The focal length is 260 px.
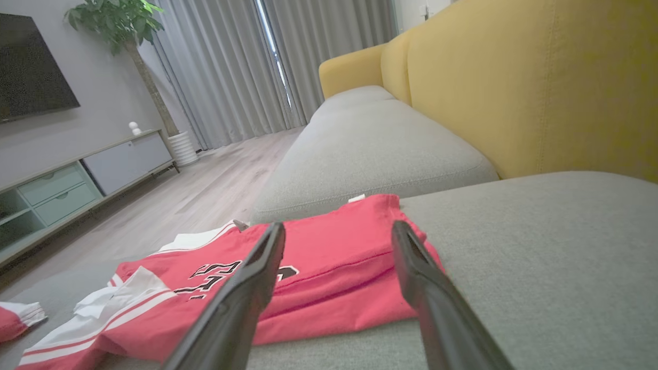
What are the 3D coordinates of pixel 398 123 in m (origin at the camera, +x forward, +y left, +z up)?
(0.866, -0.224, 0.195)

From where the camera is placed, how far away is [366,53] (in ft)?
8.423

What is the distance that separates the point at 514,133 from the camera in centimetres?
50.1

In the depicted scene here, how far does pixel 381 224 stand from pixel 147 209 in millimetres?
2254

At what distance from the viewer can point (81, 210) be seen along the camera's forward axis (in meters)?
1.870

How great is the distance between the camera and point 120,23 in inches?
105.07

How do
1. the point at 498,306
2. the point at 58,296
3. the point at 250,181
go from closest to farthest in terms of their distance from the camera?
the point at 498,306 < the point at 58,296 < the point at 250,181

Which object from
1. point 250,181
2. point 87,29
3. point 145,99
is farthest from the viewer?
point 145,99

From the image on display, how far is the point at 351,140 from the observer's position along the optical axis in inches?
31.27

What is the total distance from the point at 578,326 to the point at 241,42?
3.923m

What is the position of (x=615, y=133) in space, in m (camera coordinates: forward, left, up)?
(0.414, -0.474, 0.087)

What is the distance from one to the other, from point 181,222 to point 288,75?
2.532 m

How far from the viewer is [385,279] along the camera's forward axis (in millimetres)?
217

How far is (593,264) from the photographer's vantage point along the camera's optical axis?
19.9 cm

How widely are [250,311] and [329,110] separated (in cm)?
163.9

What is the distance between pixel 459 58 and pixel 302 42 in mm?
3041

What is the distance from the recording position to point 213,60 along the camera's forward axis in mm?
3495

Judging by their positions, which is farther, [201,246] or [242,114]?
[242,114]

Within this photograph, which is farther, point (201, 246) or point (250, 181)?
point (250, 181)

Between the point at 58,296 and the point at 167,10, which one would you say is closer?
the point at 58,296

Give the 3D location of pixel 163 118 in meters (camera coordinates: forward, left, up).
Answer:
(3.086, 1.886, 0.759)

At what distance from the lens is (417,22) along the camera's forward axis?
2.232m

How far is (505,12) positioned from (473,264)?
0.501m
